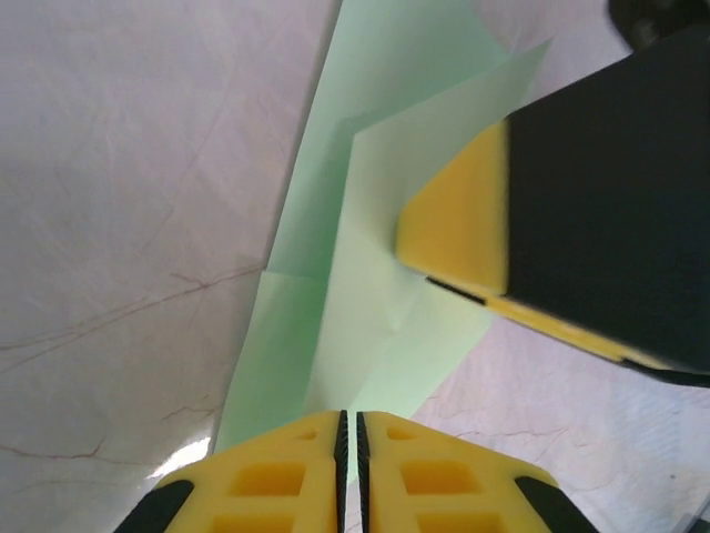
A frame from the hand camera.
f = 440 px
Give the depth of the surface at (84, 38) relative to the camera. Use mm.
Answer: 79
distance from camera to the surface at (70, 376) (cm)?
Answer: 8.2
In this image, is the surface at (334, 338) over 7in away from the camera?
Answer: no
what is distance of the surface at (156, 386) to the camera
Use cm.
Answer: 9.2
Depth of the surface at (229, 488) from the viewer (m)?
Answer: 0.063
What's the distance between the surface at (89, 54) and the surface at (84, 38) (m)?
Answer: 0.003
